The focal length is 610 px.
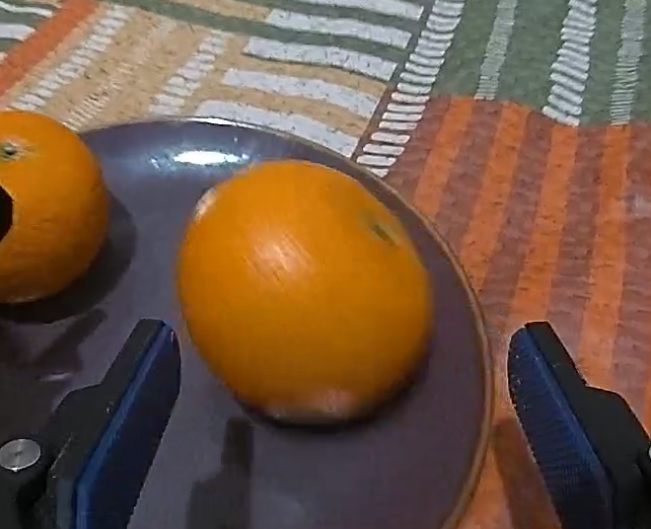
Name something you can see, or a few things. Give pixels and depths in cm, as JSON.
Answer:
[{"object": "plate", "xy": [260, 518], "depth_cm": 15.1}]

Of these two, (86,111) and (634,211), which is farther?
(86,111)

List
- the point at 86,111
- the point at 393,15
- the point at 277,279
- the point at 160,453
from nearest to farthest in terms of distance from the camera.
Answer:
the point at 277,279 < the point at 160,453 < the point at 86,111 < the point at 393,15

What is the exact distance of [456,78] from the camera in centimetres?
25.9

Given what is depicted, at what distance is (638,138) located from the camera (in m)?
0.225

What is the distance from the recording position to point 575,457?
0.266 feet

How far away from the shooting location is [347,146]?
24.7 cm

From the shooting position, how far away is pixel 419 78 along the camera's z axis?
0.866 ft

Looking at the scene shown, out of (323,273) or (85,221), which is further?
(85,221)

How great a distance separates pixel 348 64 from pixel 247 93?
4.9 centimetres

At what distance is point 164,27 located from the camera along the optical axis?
0.969 feet

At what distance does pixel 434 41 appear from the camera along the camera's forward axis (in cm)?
27.7

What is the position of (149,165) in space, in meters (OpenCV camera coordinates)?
(-0.064, -0.035, 0.214)

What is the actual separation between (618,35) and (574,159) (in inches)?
3.39

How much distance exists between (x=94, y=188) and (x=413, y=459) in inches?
4.84

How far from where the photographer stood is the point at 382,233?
15.5 centimetres

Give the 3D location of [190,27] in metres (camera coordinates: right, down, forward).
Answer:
(-0.071, -0.122, 0.296)
